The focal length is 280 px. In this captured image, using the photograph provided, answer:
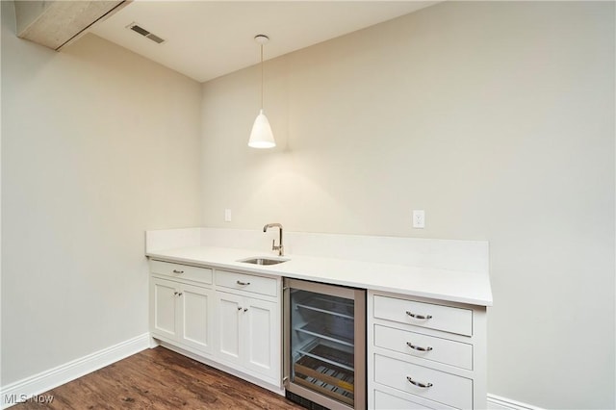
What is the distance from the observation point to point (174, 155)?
282 centimetres

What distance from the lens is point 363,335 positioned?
1.54 m

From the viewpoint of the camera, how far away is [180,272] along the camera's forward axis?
233 centimetres

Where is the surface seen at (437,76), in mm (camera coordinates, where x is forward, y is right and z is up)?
(1879, 865, 859)

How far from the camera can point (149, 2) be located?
1856 millimetres

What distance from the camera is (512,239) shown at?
5.48ft

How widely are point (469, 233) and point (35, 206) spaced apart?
9.41 feet

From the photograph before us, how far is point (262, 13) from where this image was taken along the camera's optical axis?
1981 millimetres

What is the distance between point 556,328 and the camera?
1.56 meters

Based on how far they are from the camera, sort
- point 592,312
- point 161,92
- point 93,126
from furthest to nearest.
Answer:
point 161,92 > point 93,126 > point 592,312

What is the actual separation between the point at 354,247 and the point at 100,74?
2.44 m

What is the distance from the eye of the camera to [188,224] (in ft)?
9.64

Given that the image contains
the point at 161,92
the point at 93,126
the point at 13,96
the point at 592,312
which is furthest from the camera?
the point at 161,92

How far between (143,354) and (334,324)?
5.82 ft

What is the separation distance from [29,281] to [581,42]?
3615mm

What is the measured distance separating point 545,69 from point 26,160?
325 centimetres

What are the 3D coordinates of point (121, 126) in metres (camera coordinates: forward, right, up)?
(2.38, -1.58, 0.66)

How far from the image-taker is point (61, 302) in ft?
6.62

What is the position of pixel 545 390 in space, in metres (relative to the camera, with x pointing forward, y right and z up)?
(1.59, 1.34, -1.05)

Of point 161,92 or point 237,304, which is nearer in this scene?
point 237,304

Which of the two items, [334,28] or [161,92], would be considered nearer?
[334,28]

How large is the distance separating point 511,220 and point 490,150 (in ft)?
1.45
